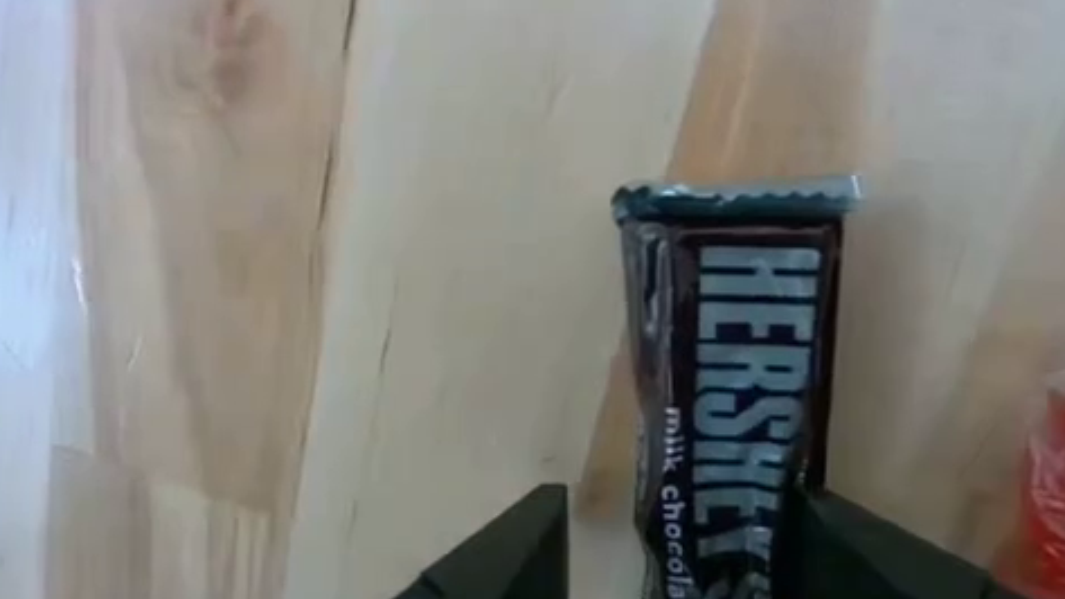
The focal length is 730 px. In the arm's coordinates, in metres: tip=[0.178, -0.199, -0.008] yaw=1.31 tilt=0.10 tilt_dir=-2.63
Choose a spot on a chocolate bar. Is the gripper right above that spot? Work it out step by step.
Chocolate bar: pixel (730, 465)
Where the gripper would land: (684, 516)
Gap right in the image ≈ 0.005 m
Gap up in the image ≈ 0.013 m
Image right, in the arm's axes = (cos(yaw), sin(yaw)) = (cos(1.31), sin(1.31)) = (0.258, 0.966)
Image up, in the arm's axes = (-sin(yaw), cos(yaw)) = (-0.966, 0.258)
Move = gap right × image right + gap up × image up = 0.005 × (0.258, 0.966) + 0.013 × (-0.966, 0.258) = (-0.011, 0.008) m
New position = tip + move = (0.178, -0.199) + (-0.011, 0.008) = (0.167, -0.191) m
Distance to move = √((-0.011)² + 0.008²) = 0.014 m
Lined up (within 0.02 m)? 0.014 < 0.02, so yes
